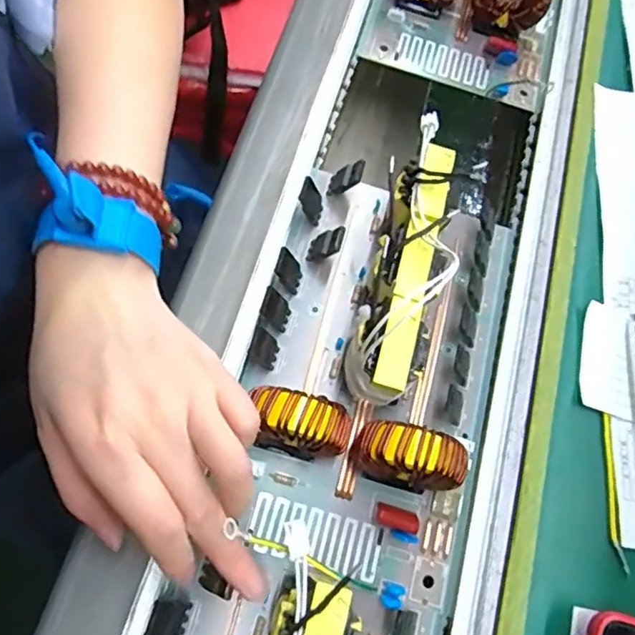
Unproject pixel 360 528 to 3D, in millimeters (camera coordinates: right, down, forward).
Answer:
(22, 107, 290)

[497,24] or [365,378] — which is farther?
[497,24]

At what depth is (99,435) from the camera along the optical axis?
0.701 ft

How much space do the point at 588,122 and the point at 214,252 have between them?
257mm

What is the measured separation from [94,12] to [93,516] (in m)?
0.241

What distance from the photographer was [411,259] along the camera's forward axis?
28.7cm

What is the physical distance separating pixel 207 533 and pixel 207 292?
130 millimetres

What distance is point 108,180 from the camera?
25.2 centimetres

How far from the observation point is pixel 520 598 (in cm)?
27.4

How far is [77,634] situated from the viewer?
9.96 inches

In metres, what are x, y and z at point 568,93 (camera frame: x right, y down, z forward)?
(0.169, -0.151, 0.383)

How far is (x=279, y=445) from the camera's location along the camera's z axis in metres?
0.293

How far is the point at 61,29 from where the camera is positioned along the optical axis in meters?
0.289

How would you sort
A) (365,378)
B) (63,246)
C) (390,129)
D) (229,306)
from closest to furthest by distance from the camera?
(63,246), (365,378), (229,306), (390,129)

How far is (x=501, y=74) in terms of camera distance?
400mm

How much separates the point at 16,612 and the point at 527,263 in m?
0.413

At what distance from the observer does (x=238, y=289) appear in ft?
1.031

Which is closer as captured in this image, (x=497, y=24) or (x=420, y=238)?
(x=420, y=238)

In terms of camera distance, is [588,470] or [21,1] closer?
[21,1]

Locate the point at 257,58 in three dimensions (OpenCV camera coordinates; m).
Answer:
(-0.075, -0.322, 0.710)

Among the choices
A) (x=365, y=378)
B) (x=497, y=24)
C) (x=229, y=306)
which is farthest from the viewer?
(x=497, y=24)

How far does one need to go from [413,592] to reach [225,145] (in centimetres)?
64.3

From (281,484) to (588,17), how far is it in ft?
1.286
